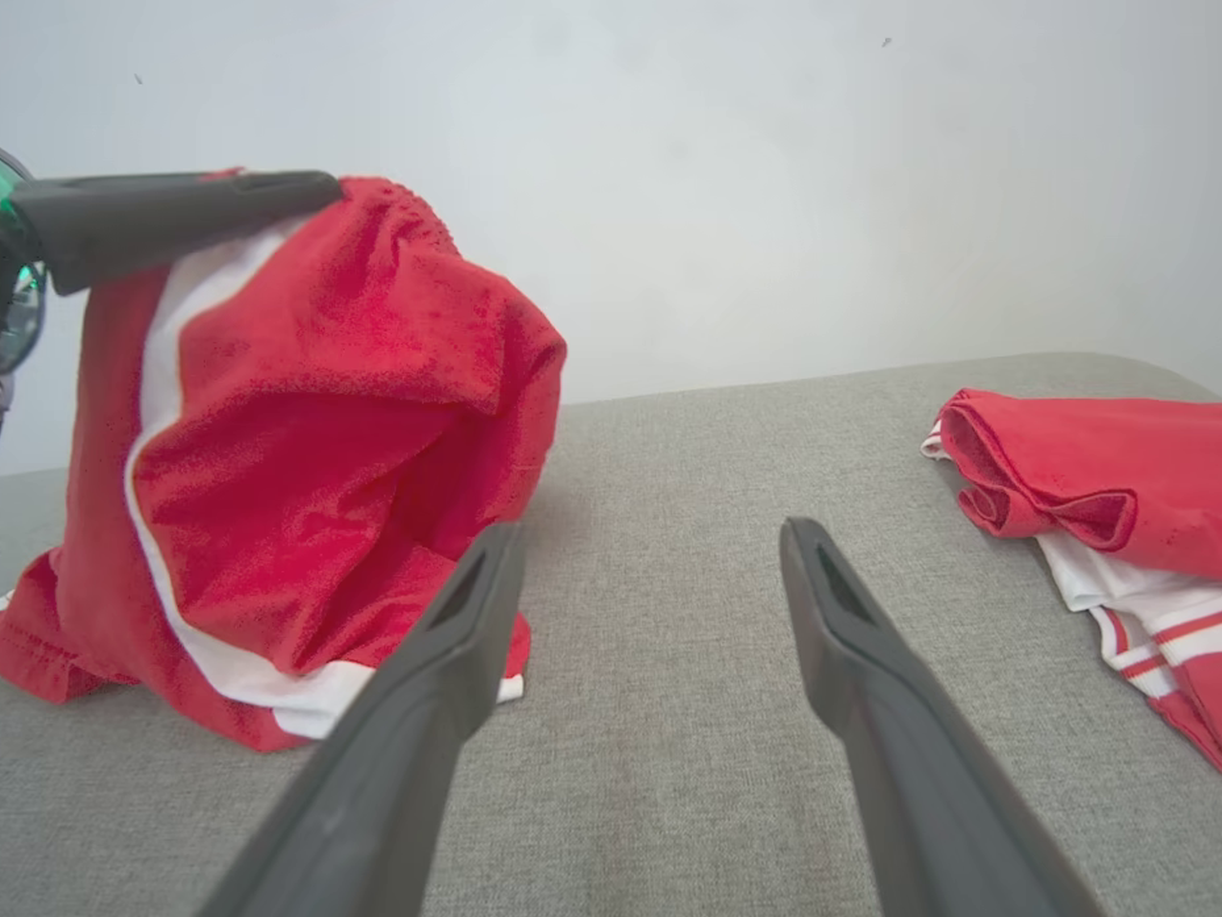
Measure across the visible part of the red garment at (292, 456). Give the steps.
Real size ≈ 17.8 cm
Edges: (206, 726), (381, 181)
Size in the image = √((381 − 206)² + (726 − 181)²) = 572 px
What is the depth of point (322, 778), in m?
0.061
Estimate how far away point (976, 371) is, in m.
0.406
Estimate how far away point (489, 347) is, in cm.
19.9
